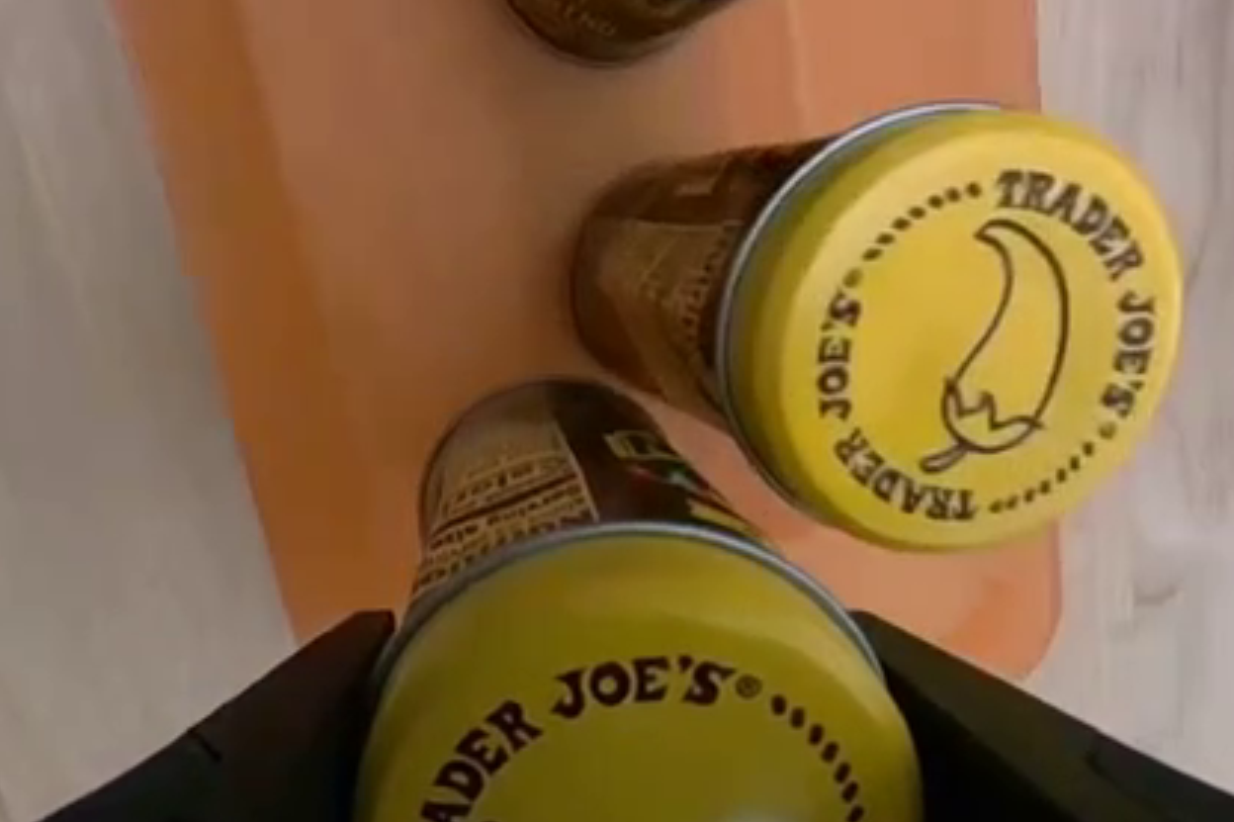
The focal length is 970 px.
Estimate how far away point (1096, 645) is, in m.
0.249
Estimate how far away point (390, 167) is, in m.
0.194
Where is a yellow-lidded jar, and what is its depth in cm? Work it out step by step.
Position in the image: (891, 289)
Endpoints: (845, 137), (933, 546)
Apparent size = sqrt((933 - 845)^2 + (546 - 137)^2) = 418 px
Actual size: about 4.6 cm
Depth = focal length * actual size / apparent size = 970 * 4.6 / 418 = 10.7 cm
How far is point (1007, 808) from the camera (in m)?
0.070
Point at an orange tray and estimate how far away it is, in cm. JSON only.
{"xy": [390, 146], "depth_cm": 19.3}
